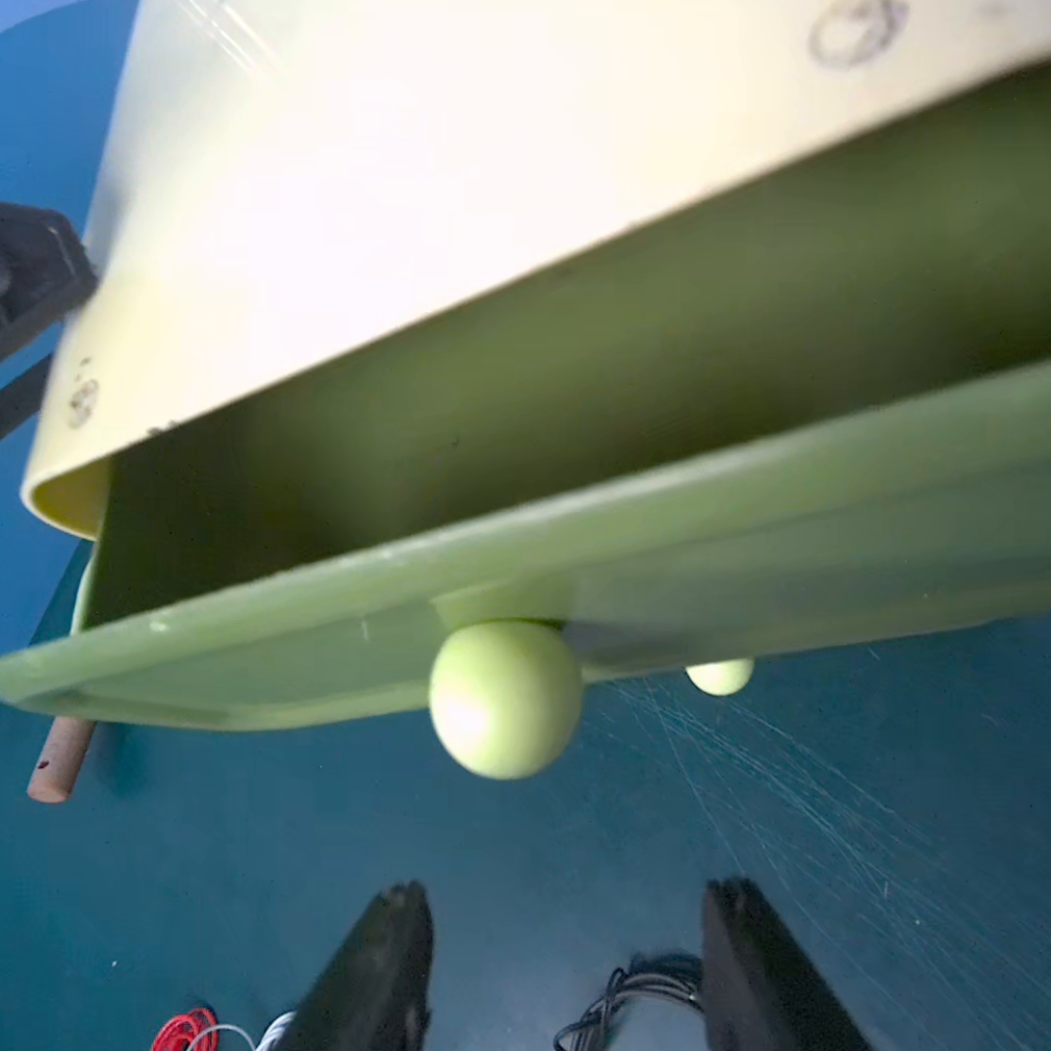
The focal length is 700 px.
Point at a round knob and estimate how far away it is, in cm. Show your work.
Location: (502, 676)
Edge pixels: (430, 696), (581, 703)
Apparent size = √((581 − 430)² + (703 − 696)²) = 151 px
Physical size ≈ 2.1 cm
Distance = focal length × physical size / apparent size = 700 × 2.1 / 151 = 9.7 cm
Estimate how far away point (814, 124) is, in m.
0.077
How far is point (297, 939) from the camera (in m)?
0.343
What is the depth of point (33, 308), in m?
0.137
